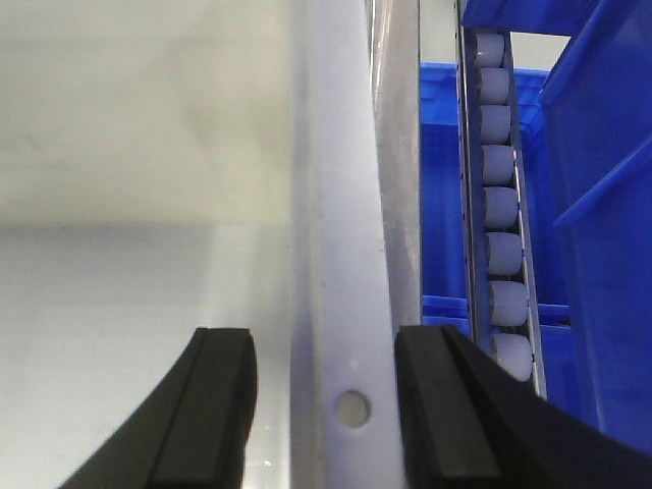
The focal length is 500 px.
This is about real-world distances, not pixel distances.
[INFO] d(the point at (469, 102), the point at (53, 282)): 13.2 inches
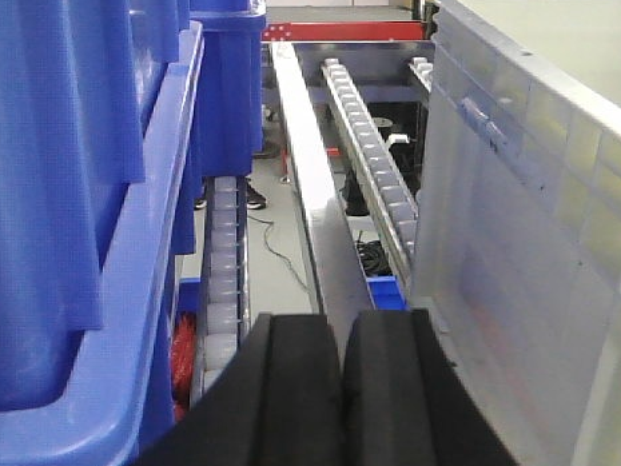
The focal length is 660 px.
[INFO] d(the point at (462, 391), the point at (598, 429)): 6.9 inches
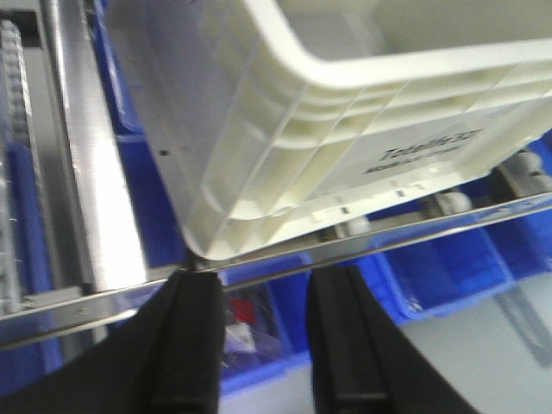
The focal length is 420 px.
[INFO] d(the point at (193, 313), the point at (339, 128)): 5.6 inches
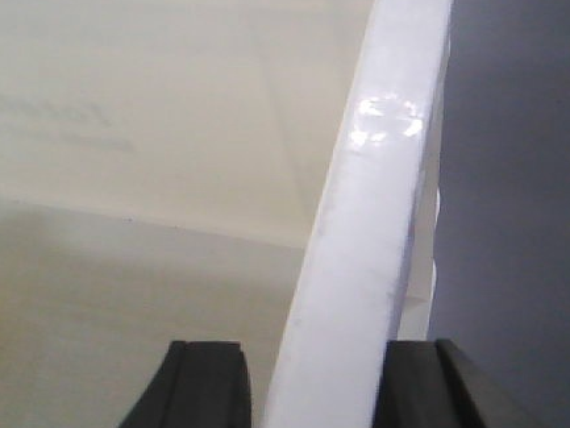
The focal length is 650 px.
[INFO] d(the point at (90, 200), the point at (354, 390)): 15.9 inches
